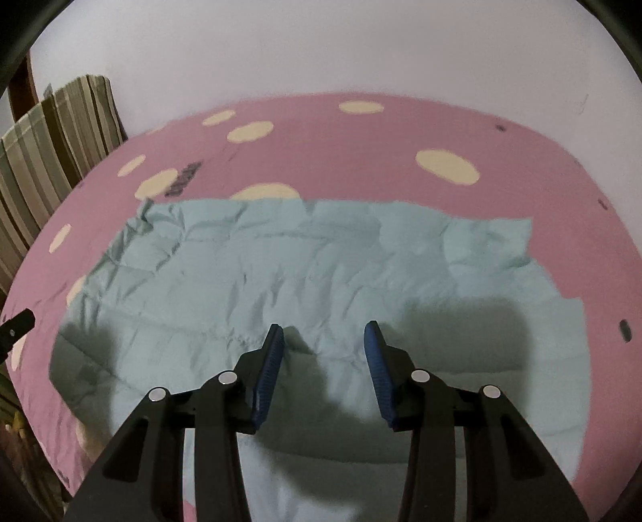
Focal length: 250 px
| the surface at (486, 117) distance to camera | 42 cm |
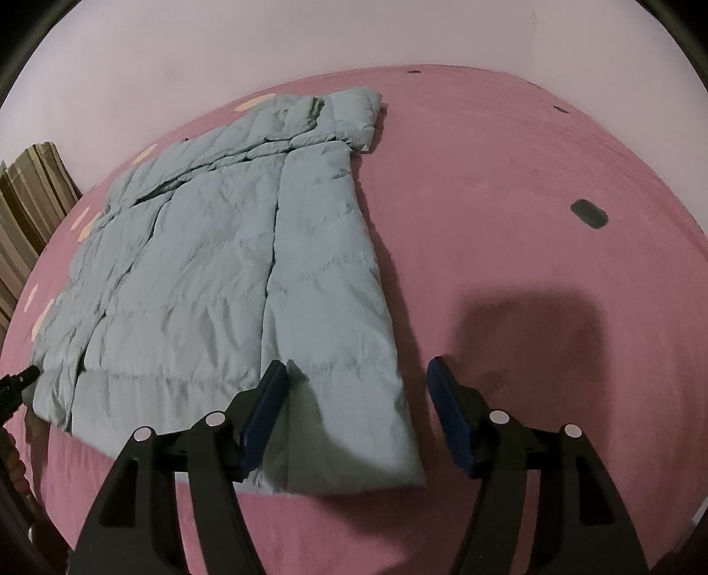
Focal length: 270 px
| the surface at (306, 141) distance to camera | 25 cm |
